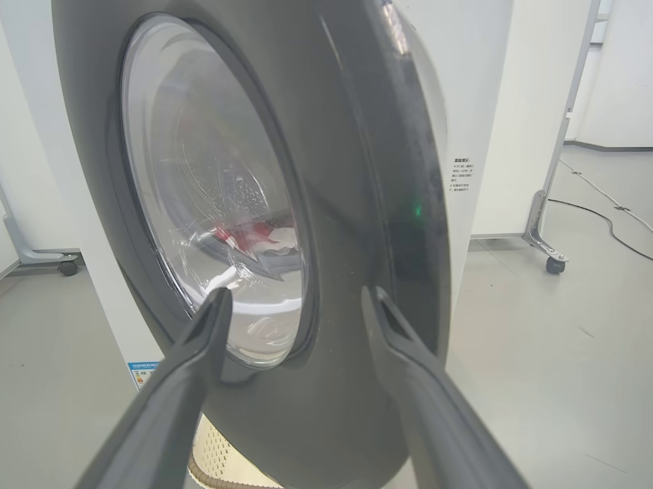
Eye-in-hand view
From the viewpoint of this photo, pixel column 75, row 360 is 64.2 centimeters away.
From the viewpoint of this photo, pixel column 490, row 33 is 37.8 centimeters away.
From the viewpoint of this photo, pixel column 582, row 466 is 59.6 centimeters away.
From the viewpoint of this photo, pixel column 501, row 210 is 111.2 centimeters away.
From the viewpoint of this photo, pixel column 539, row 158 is 102.1 centimeters away.
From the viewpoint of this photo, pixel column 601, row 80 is 253.2 centimeters away.
